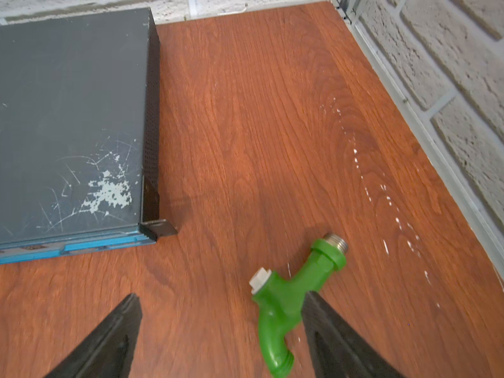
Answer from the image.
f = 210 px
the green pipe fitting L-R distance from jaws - Right: 4 cm.
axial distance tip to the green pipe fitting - 5 cm.
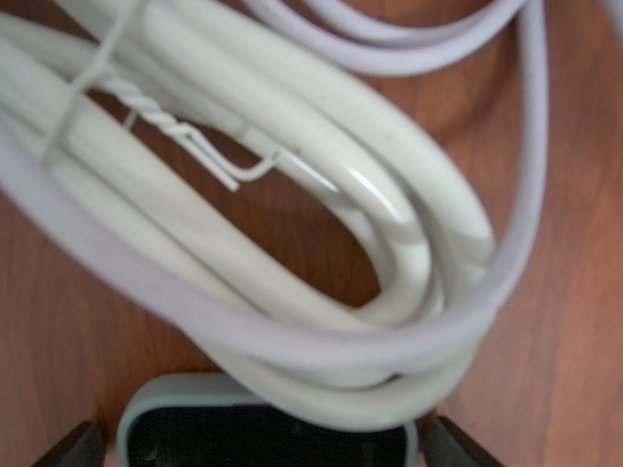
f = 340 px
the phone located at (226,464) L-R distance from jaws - Left: 1 cm.
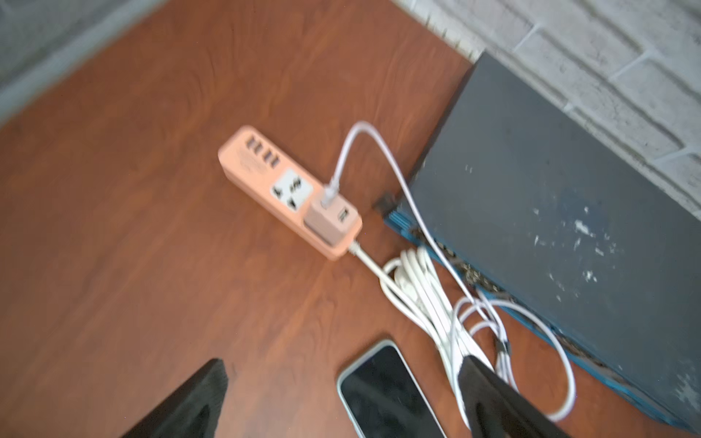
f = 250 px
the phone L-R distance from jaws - Right: 4 cm.
